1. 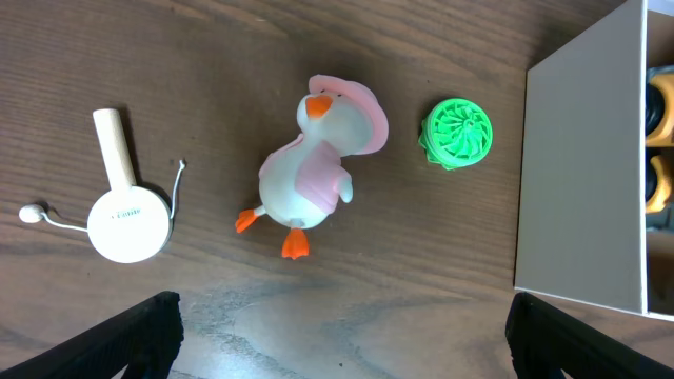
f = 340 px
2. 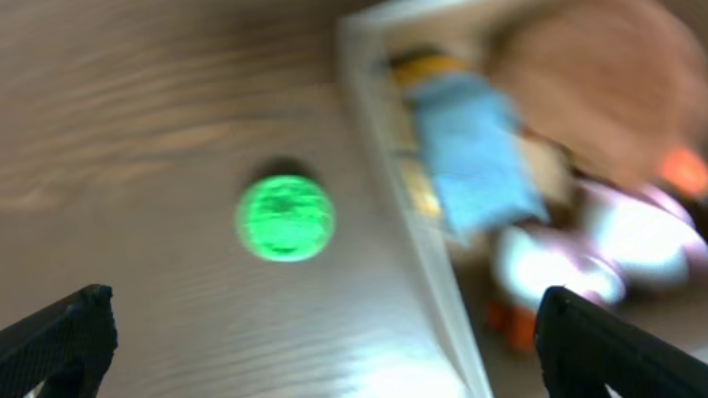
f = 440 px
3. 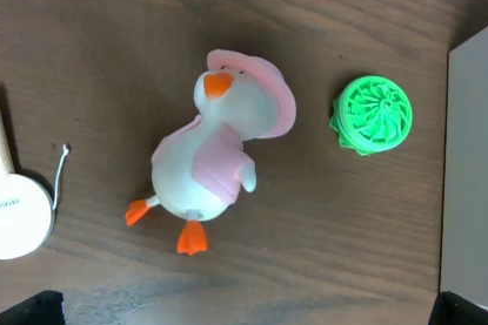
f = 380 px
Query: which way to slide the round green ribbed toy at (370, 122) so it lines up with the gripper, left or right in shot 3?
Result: left
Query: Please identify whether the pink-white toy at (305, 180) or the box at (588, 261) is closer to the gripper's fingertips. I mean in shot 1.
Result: pink-white toy
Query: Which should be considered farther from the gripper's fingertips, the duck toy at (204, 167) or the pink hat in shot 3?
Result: pink hat
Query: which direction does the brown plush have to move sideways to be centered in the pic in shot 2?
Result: left
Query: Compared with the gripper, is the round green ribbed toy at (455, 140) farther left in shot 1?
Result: no
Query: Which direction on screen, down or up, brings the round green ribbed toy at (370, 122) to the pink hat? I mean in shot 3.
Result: up
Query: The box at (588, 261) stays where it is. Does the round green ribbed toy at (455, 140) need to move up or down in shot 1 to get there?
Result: down
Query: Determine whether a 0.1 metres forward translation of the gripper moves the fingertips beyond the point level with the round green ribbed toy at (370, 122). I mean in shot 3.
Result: no
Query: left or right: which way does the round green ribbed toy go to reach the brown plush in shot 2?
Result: right
